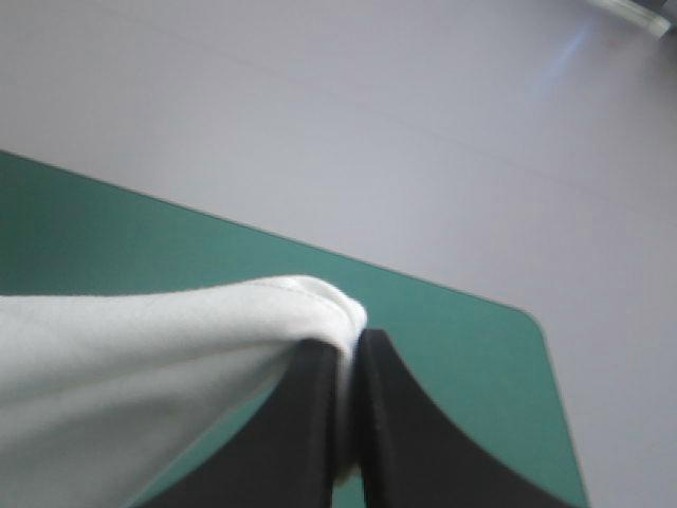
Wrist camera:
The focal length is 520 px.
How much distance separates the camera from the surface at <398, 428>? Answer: About 7.9 centimeters.
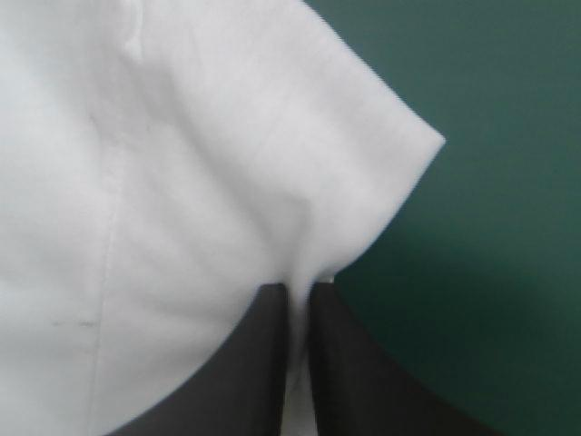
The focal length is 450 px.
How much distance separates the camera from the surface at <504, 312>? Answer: About 11.0 centimeters.
